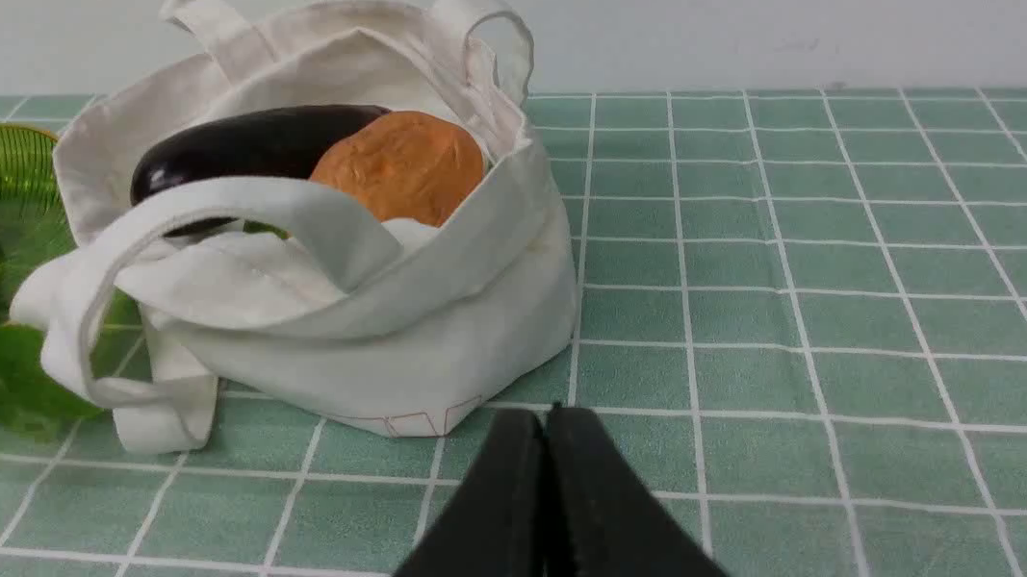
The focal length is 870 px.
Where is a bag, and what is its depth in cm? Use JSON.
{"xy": [378, 320], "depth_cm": 28.8}
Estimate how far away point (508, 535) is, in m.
0.074
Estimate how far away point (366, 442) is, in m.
0.338
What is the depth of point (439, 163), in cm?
36.4
